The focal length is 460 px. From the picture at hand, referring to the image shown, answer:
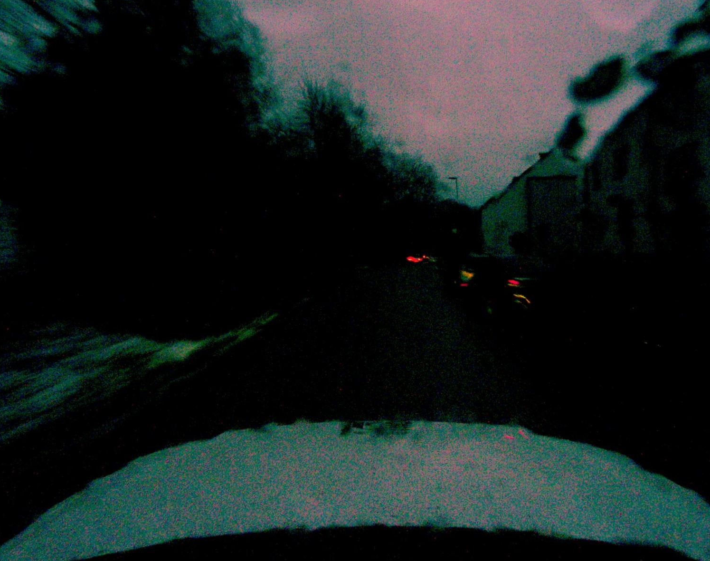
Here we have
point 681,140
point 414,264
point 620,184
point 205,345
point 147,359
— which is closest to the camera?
point 147,359

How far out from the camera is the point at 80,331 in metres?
6.92

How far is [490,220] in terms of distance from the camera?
40.2 metres

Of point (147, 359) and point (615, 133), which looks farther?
point (615, 133)

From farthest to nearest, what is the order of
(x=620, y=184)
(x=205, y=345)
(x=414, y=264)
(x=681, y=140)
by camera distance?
1. (x=414, y=264)
2. (x=620, y=184)
3. (x=681, y=140)
4. (x=205, y=345)

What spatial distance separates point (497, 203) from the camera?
40.1 m

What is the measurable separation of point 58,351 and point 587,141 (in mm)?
27277

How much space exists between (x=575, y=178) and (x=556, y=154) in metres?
2.86

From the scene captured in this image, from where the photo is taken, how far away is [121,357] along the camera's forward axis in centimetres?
581

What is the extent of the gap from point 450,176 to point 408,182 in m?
12.6

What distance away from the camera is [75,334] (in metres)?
6.81

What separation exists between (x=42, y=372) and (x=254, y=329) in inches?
161

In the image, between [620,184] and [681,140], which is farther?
[620,184]

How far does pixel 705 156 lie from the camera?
51.2 feet

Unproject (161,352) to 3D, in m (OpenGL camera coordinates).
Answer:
(-2.61, -0.95, -6.43)

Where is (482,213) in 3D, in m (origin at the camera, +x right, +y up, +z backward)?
(11.42, 5.98, -40.50)

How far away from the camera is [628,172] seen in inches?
828

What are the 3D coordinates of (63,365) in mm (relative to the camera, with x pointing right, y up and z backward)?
(-3317, -946, -5453)

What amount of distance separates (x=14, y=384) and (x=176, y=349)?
82.5 inches

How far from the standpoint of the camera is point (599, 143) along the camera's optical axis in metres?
24.0

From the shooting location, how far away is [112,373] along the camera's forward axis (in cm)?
546

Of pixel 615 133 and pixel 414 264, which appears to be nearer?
pixel 615 133

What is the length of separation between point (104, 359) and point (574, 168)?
1596 inches
